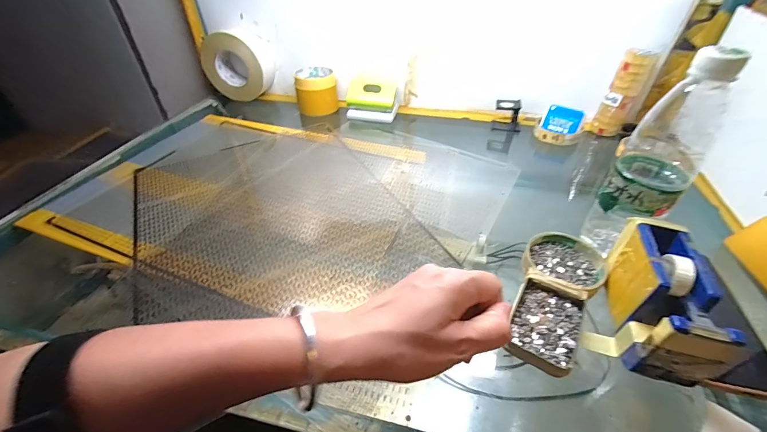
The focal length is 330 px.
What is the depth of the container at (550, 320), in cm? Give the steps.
Endpoints: (553, 282), (536, 368)
Actual size ≈ 8.4 cm
Size in the image = sqrt((553 - 536)^2 + (368 - 282)^2) = 88 px
Distance from the camera = focal length * actual size / size in the image = 330 * 8.4 / 88 = 31.5 cm
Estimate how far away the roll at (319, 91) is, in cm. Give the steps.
Endpoints: (316, 66), (316, 117)
Actual size ≈ 10.8 cm
Size in the image = 117 - 66 = 51 px
Distance from the camera = focal length * actual size / size in the image = 330 * 10.8 / 51 = 69.9 cm
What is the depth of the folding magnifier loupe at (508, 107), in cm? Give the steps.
Endpoints: (506, 99), (507, 132)
Actual size ≈ 6.4 cm
Size in the image = sqrt((507 - 506)^2 + (132 - 99)^2) = 33 px
Distance from the camera = focal length * actual size / size in the image = 330 * 6.4 / 33 = 64.0 cm
